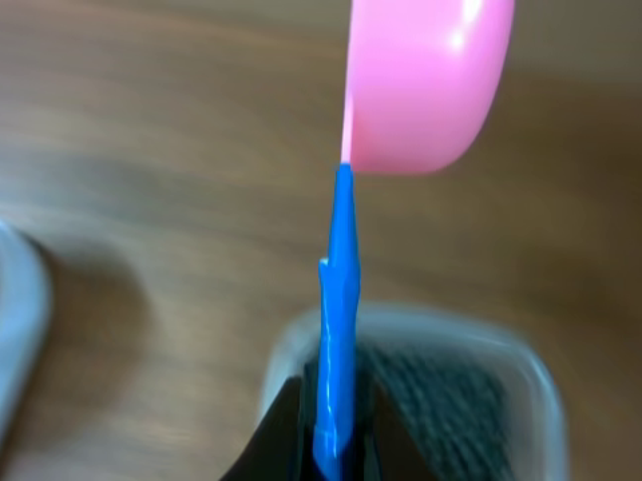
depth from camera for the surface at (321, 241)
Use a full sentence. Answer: The surface at (321, 241) lies at roughly 34.8 cm from the camera.
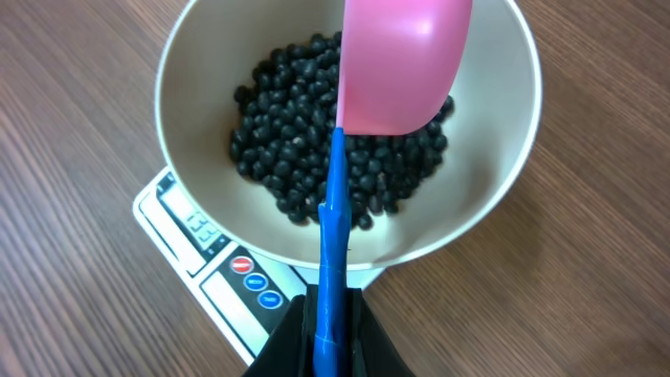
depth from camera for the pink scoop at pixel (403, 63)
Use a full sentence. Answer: The pink scoop at pixel (403, 63) lies at roughly 10.8 cm from the camera.
